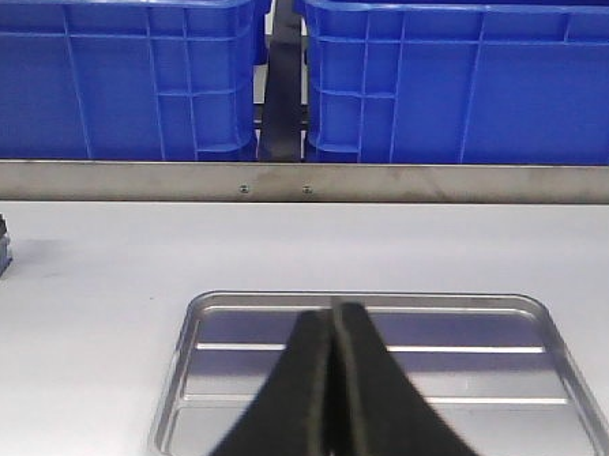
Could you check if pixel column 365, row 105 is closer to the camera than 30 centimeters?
no

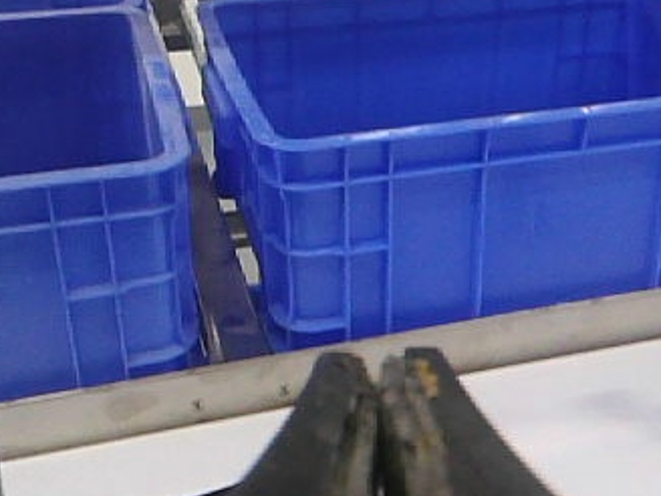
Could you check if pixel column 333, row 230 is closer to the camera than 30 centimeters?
no

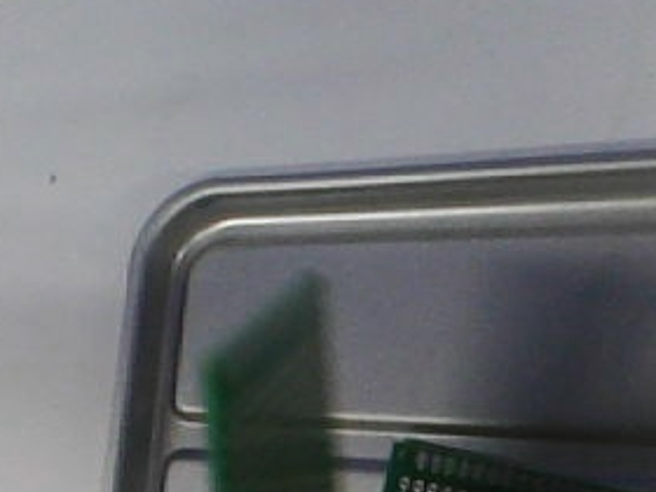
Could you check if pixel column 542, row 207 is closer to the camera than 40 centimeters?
yes

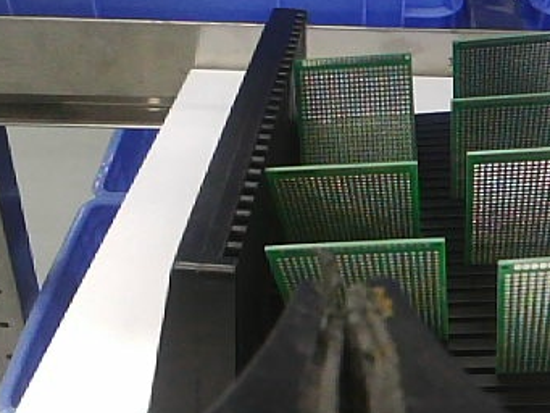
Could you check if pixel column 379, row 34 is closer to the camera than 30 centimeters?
no

